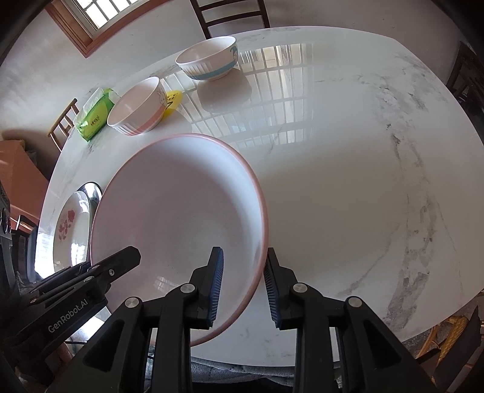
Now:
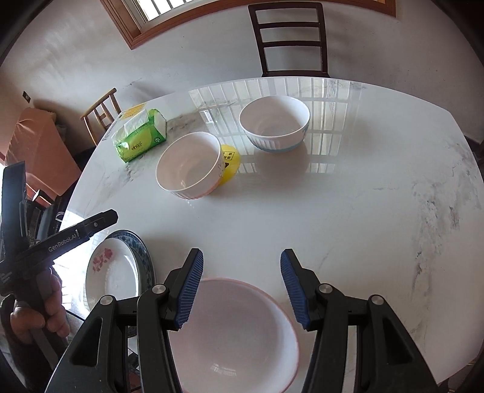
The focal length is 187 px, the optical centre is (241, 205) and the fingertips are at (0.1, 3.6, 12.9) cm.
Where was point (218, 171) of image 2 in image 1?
[158, 97]
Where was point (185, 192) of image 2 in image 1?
[130, 120]
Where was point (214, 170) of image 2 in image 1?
[154, 95]
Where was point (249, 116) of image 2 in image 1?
[185, 58]
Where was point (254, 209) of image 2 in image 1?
[195, 123]
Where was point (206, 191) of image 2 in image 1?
[149, 119]
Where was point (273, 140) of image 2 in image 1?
[204, 62]
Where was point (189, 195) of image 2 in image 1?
[134, 124]
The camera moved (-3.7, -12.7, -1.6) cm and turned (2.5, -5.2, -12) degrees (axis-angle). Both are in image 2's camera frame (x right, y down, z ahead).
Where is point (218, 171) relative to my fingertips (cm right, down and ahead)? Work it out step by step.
In image 1: (158, 97)
Lens distortion: too large to triangulate
Depth ≈ 26.6 cm
Right of the camera ≈ -3.3 cm
Down from the camera ≈ -5.0 cm
From the fingertips = (right, down, depth) − fingertips = (-3.3, -5.0, 26.6) − (0.1, 3.6, 12.9) = (-3.4, -8.6, 13.7) cm
If I closed now, would that point be between the fingertips? no
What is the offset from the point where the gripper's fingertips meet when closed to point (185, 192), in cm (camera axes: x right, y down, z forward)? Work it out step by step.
In image 1: (130, 120)
Lens distortion: too large to triangulate
Depth ≈ 25.7 cm
Right of the camera ≈ -7.9 cm
Down from the camera ≈ -1.8 cm
From the fingertips = (right, down, depth) − fingertips = (-7.9, -1.8, 25.7) − (0.1, 3.6, 12.9) = (-8.0, -5.4, 12.8) cm
If I closed now, would that point be between the fingertips? no
